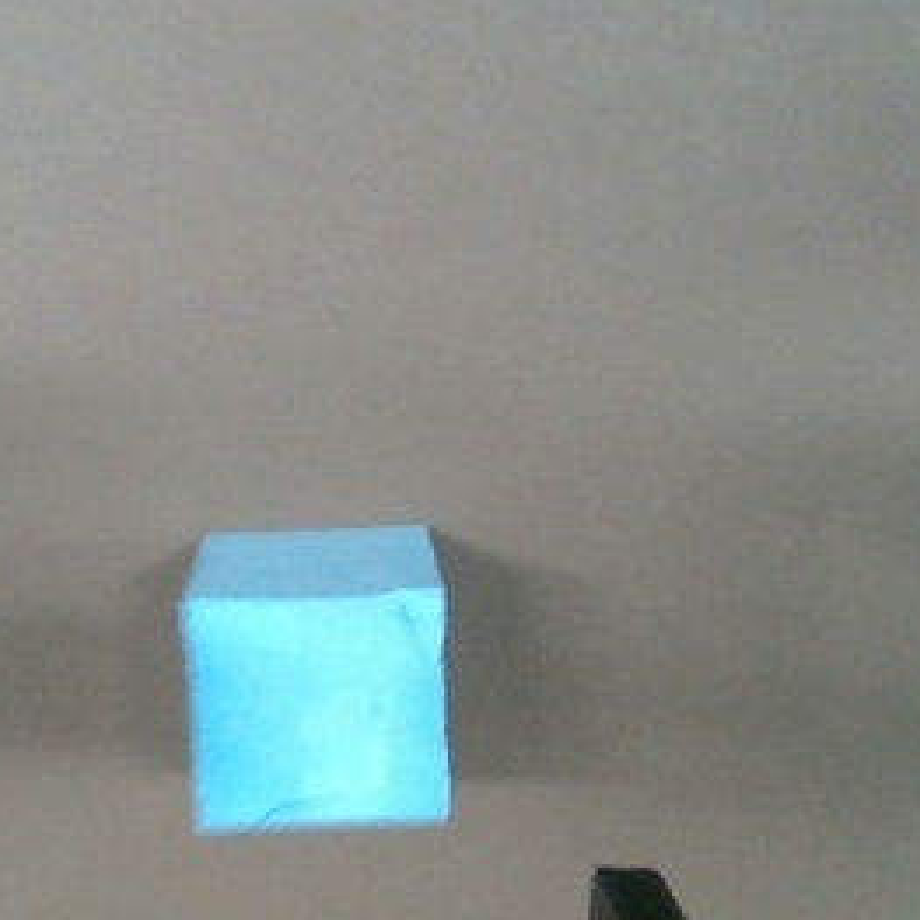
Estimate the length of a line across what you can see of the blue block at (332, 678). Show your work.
Actual size ~ 5.8 cm
Edge pixels: (186, 685), (444, 674)
Size in the image = sqrt((444 - 186)**2 + (685 - 674)**2) = 258 px
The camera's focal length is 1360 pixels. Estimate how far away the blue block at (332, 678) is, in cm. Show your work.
Depth = focal length * actual size / size in the image = 1360 * 5.8 / 258 = 30.6 cm
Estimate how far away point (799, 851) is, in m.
0.380
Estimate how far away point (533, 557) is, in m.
0.368
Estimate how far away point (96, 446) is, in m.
0.367
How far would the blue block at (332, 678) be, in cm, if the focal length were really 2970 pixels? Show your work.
Depth = focal length * actual size / size in the image = 2970 * 5.8 / 258 = 66.8 cm
